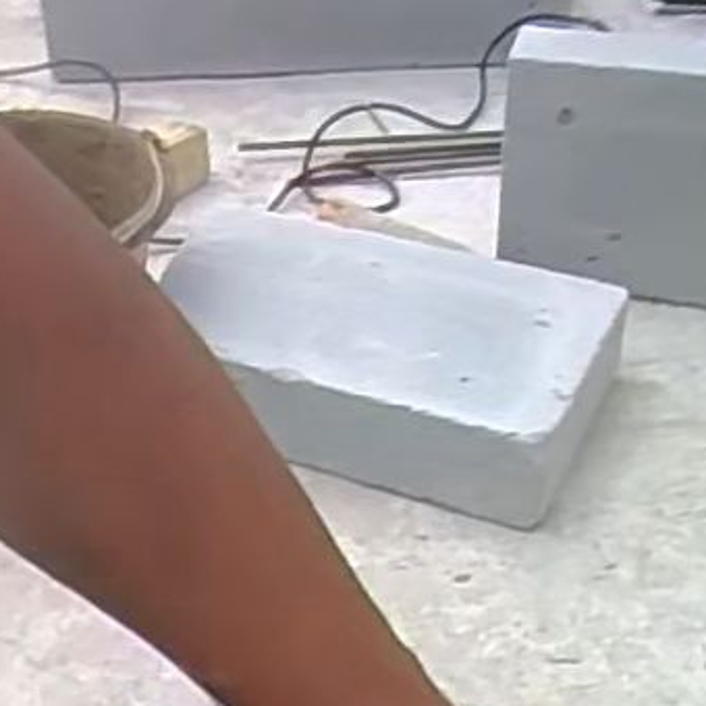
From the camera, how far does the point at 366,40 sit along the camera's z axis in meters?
1.333

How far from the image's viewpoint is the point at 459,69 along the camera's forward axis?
1347 mm

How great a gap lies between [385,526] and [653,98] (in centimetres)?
37.8

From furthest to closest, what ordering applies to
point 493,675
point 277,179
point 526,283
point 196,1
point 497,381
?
point 196,1 → point 277,179 → point 526,283 → point 497,381 → point 493,675

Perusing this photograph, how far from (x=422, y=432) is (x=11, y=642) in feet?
0.912

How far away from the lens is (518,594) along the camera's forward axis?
72.3 centimetres

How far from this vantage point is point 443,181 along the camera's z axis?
3.870 ft

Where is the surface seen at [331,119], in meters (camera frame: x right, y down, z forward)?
(-0.021, -0.227, 1.195)

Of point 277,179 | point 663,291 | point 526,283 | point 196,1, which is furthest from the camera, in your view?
point 196,1

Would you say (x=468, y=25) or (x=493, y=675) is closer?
(x=493, y=675)

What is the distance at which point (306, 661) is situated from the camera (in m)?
0.330

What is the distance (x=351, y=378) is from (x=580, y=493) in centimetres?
16.9

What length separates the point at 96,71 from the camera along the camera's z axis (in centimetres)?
132.8

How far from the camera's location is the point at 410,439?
775 millimetres

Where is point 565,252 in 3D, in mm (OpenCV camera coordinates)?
(169, -80, 967)

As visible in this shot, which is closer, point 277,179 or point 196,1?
point 277,179

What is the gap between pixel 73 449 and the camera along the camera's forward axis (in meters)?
0.309

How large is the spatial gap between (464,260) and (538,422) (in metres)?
0.181

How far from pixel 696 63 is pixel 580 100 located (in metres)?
0.088

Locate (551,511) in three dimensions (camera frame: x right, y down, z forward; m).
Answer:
(0.127, 0.102, 0.772)

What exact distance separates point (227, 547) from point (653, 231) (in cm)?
69.8

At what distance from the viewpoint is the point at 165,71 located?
133.5 centimetres
